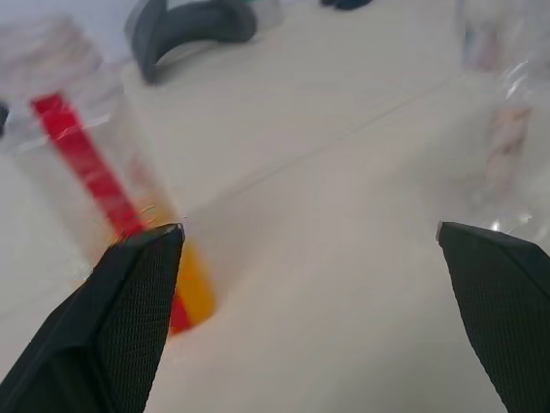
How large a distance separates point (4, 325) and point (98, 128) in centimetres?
16.3

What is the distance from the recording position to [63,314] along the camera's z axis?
0.06 m

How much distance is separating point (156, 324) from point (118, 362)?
0.02 meters

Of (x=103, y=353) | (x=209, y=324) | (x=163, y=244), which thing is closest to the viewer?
(x=103, y=353)

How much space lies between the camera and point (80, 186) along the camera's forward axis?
0.14 metres

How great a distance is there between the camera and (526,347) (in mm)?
68

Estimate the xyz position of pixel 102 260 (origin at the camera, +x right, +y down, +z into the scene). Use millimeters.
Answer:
(-33, 10, 74)

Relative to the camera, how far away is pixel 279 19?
0.55 meters

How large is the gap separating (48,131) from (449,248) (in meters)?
0.13

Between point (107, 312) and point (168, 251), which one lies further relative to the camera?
point (168, 251)

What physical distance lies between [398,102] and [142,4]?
34.1 centimetres

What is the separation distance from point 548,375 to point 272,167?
0.24 metres

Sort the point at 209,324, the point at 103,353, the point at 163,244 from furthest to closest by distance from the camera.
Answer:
1. the point at 209,324
2. the point at 163,244
3. the point at 103,353

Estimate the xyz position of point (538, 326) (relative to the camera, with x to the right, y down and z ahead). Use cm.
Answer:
(4.6, 2.1, 6.5)

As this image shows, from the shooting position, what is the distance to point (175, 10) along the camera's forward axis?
1.512ft

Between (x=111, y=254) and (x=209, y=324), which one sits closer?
(x=111, y=254)

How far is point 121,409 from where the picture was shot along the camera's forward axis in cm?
6.5

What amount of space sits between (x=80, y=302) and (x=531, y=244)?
8.4 cm

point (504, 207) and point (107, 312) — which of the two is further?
point (504, 207)

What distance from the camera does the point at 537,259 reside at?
0.233 ft

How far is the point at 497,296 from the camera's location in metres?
0.08

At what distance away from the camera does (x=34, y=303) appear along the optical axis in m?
0.23

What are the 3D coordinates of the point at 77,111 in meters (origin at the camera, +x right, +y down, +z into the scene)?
(-0.067, -0.032, 0.128)
